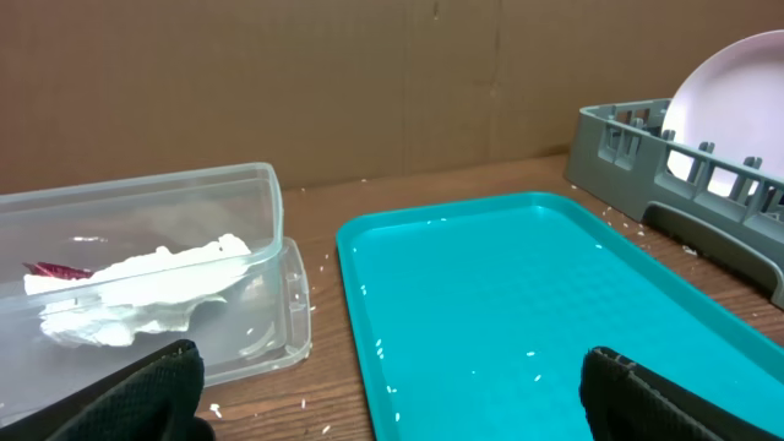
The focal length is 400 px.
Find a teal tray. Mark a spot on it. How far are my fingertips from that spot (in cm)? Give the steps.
Where the fingertips would meet: pixel (389, 362), depth ≈ 9.5 cm
Teal tray: pixel (496, 282), depth ≈ 39.2 cm
Ahead = object depth − fingertip depth = 39.2 − 9.5 = 29.7 cm
Right of the fingertips ≈ 10.2 cm
Down from the fingertips ≈ 2.6 cm
Distance = √(ahead² + right² + down²) = √(29.7² + 10.2² + 2.6²) = 31.5 cm
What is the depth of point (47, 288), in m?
0.330
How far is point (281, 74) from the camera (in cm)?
52.9
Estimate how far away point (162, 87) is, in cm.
50.4
